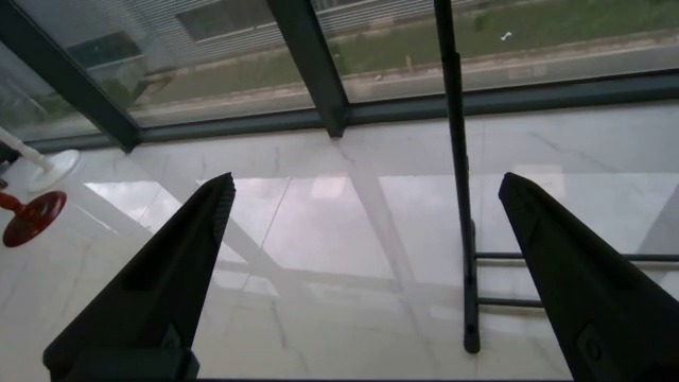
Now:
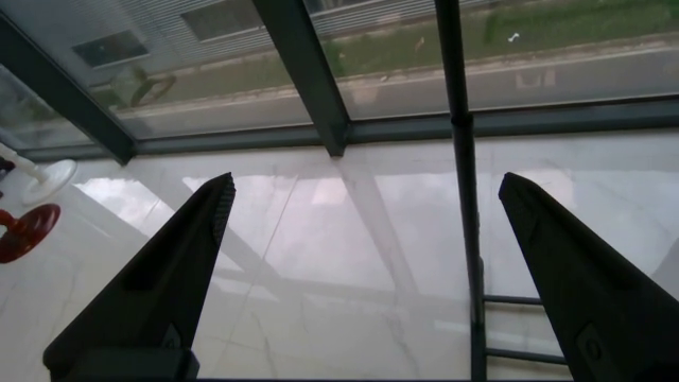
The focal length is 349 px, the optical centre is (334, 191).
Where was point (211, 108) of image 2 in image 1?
[215, 95]
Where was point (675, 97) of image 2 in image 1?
[648, 73]
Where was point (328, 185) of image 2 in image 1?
[328, 167]
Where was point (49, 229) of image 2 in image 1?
[55, 215]
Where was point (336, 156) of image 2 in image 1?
[336, 137]
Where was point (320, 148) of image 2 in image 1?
[321, 130]
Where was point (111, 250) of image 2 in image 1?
[119, 232]
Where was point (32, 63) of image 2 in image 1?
[42, 51]
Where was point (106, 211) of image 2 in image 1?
[110, 198]
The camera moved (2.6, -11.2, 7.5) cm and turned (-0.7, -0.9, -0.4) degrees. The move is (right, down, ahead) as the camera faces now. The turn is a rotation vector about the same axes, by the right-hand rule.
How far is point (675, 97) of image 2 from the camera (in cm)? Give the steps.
In image 1: (648, 73)
Lens distortion: small
With the camera's turn undone = (648, 73) rotated by (0.7, 0.9, 0.4) degrees = (660, 69)
Disparity in y = 69 − 97 = -28 px
Pixels from centre = 69 − 191 = -122 px
Depth = (focal length × move down − pixels from centre × move ahead) ÷ disparity = (349 × (-11.2) − (-122) × 7.5) ÷ (-28) = (-3908.8 − (-915)) ÷ (-28) = -2993.8 ÷ (-28) = 106.9 cm
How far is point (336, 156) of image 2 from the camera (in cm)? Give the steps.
In image 1: (336, 137)
Lens distortion: small
With the camera's turn undone = (336, 137) rotated by (0.7, 0.9, 0.4) degrees = (342, 133)
Disparity in y = 133 − 156 = -23 px
Pixels from centre = 133 − 191 = -58 px
Depth = (focal length × move down − pixels from centre × move ahead) ÷ disparity = (349 × (-11.2) − (-58) × 7.5) ÷ (-23) = (-3908.8 − (-435)) ÷ (-23) = -3473.8 ÷ (-23) = 151.0 cm
